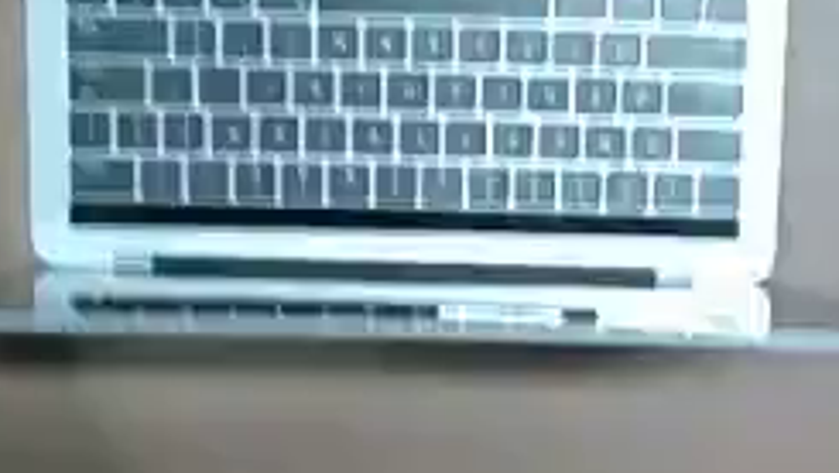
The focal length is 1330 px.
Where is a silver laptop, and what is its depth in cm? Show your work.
Location: (409, 11)
Endpoints: (30, 18), (787, 33)
Size in the image = √((787 − 30)² + (33 − 18)²) = 757 px
Physical size ≈ 30.4 cm
Depth = focal length × physical size ÷ size in the image = 1330 × 30.4 ÷ 757 = 53.4 cm
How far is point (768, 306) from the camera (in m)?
0.554
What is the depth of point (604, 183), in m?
0.544
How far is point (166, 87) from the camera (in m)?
0.532
